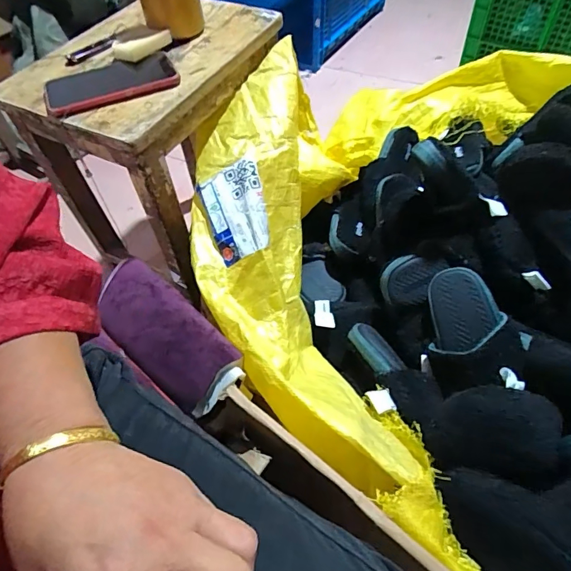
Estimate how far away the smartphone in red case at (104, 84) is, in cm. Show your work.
Endpoints: (44, 101), (173, 66)
Actual span ≈ 17.7 cm
Apparent span = √((173 - 44)² + (101 - 66)²) = 134 px
Focal length ≈ 430 px
Distance = focal length × actual span / apparent span = 430 × 17.7 / 134 = 56.8 cm
